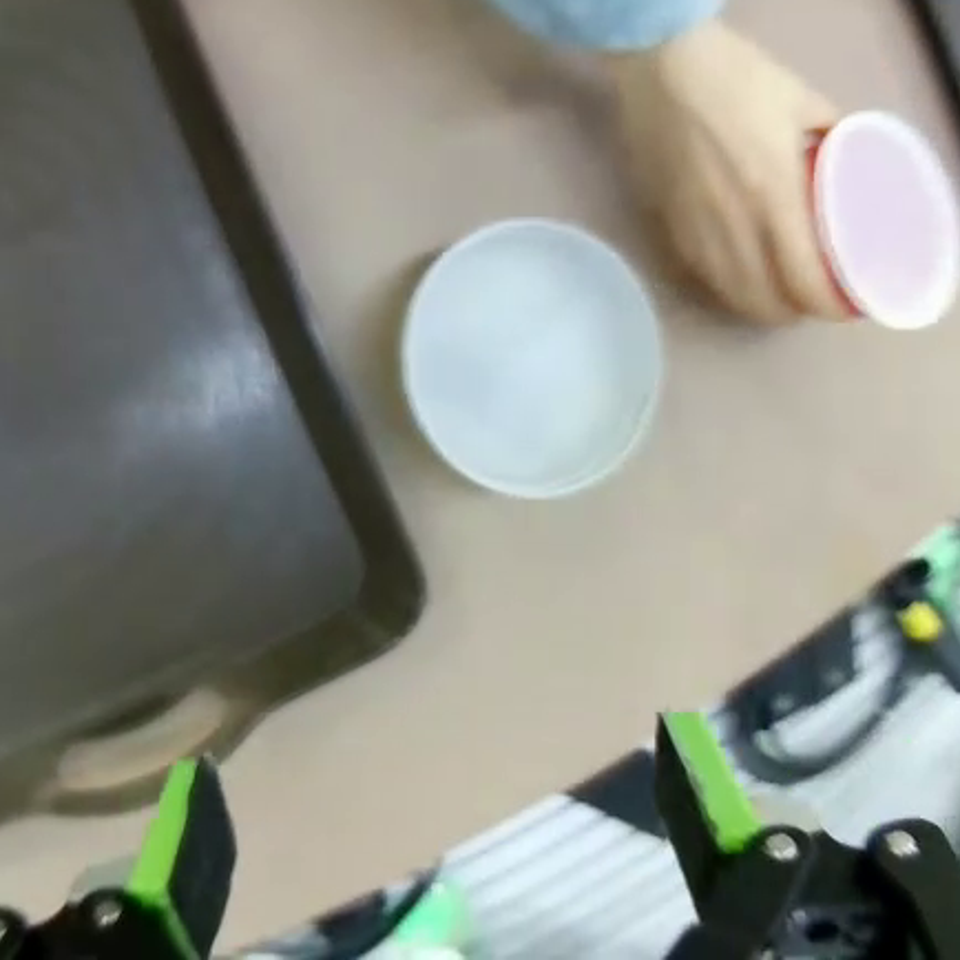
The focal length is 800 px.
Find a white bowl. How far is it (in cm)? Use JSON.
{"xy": [531, 346], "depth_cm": 33.6}
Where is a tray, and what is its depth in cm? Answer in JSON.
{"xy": [45, 507], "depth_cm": 30.9}
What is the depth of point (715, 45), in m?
0.272
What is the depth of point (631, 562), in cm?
37.9
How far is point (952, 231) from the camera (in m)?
0.273
